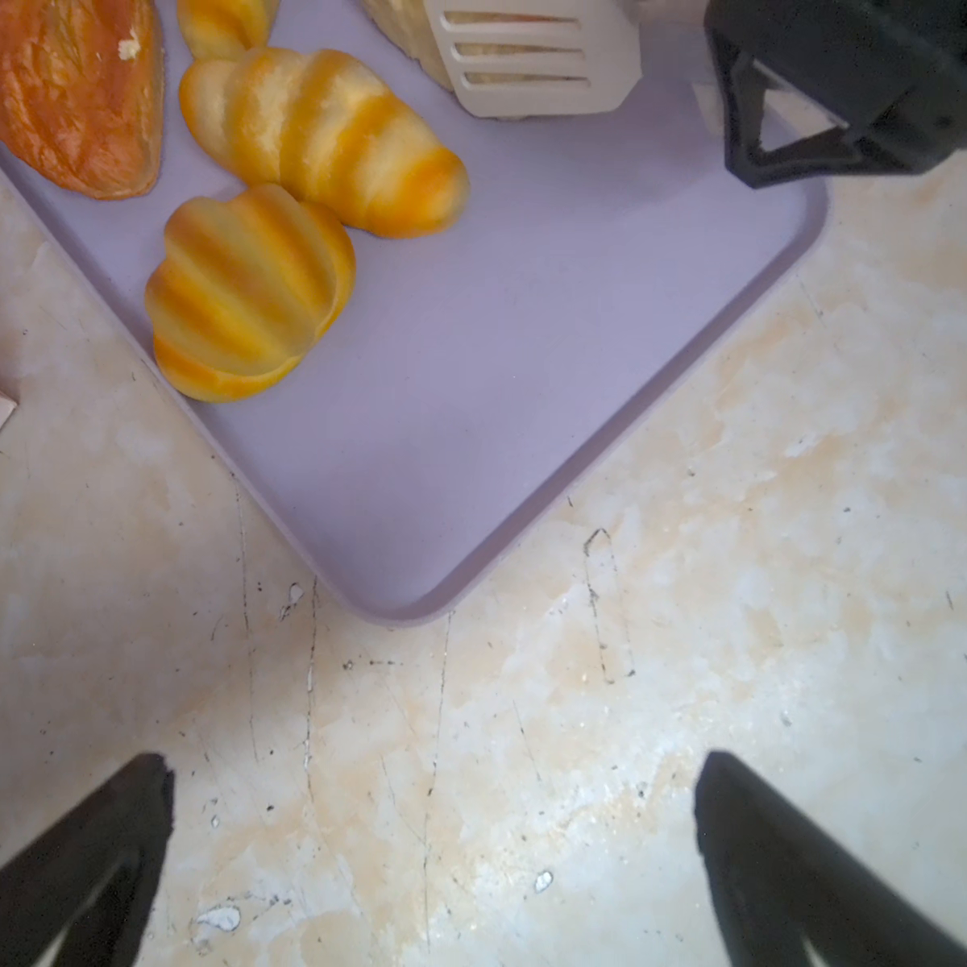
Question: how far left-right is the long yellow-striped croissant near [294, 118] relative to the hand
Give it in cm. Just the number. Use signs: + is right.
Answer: -5.2

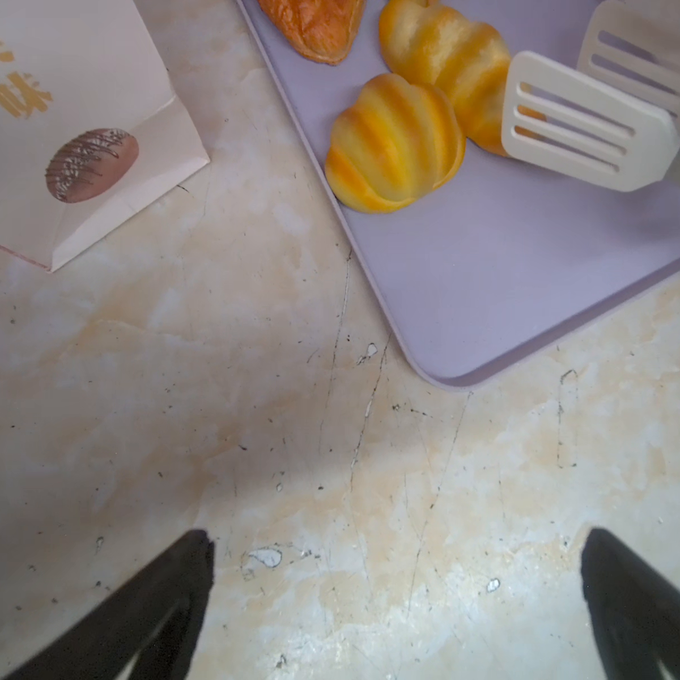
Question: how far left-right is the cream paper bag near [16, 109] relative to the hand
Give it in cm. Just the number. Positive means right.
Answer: -14.4

